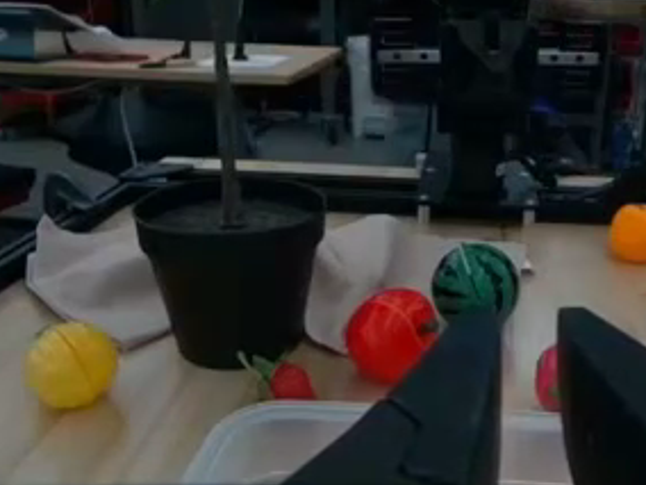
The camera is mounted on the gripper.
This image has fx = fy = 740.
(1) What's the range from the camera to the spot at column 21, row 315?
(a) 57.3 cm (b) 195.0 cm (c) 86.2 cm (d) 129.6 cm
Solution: (a)
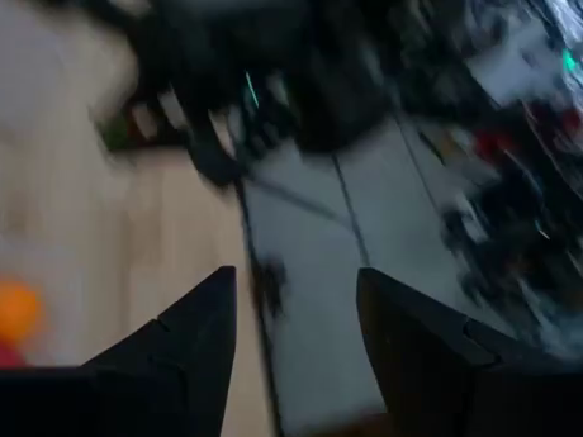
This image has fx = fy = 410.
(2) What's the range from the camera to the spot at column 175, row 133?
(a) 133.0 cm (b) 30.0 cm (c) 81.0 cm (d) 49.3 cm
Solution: (b)
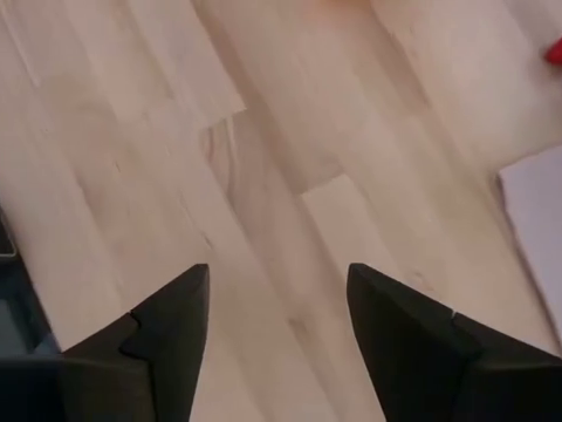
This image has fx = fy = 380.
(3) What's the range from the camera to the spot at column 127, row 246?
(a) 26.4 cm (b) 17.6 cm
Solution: (a)
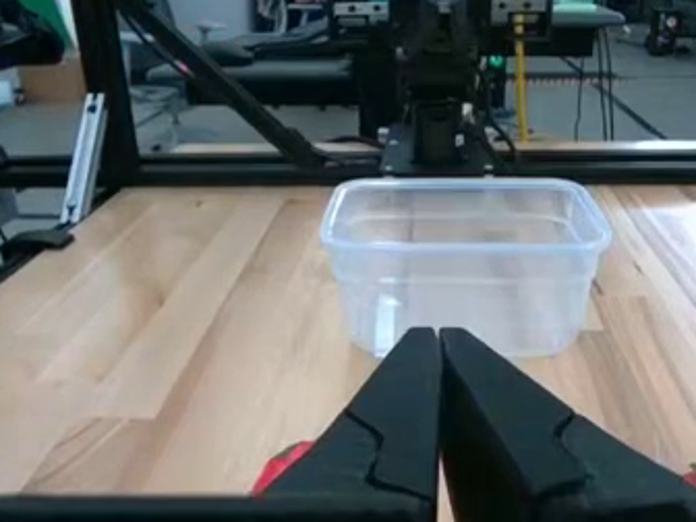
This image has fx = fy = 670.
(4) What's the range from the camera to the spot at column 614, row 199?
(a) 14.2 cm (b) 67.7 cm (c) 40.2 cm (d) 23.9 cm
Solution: (b)
